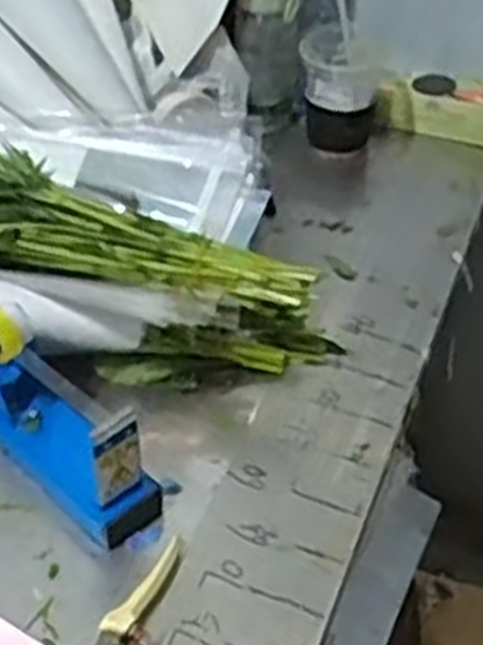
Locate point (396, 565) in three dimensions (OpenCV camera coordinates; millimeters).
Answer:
(197, 310, 1300)

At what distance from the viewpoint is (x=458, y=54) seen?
107.9 cm

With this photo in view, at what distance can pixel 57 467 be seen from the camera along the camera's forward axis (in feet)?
2.660

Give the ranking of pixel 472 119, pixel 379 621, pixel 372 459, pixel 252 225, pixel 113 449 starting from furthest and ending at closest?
pixel 379 621
pixel 472 119
pixel 252 225
pixel 372 459
pixel 113 449

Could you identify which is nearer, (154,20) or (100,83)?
(100,83)

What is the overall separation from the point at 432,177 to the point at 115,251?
1.123ft

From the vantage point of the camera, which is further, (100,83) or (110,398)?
(100,83)

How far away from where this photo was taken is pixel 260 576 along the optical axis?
0.759 metres

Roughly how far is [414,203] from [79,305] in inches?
13.83

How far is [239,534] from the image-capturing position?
784 millimetres

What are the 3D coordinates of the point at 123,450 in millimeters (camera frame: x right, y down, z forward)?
(-86, 93, 742)

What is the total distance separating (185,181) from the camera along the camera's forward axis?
918 millimetres

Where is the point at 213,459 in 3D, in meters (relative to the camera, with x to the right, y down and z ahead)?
(-0.022, 0.111, 0.828)

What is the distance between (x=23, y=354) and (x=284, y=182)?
390 mm

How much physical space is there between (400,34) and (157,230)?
0.428 meters

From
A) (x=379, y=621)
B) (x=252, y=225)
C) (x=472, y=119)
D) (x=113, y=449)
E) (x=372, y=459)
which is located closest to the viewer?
(x=113, y=449)

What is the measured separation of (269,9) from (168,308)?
370 mm

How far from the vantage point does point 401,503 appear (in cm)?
132.5

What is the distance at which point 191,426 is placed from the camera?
35.09 inches

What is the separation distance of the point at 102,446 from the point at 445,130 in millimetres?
541

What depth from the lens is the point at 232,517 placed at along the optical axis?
0.795 m

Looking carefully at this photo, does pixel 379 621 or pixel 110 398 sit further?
pixel 379 621

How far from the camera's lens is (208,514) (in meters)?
0.794
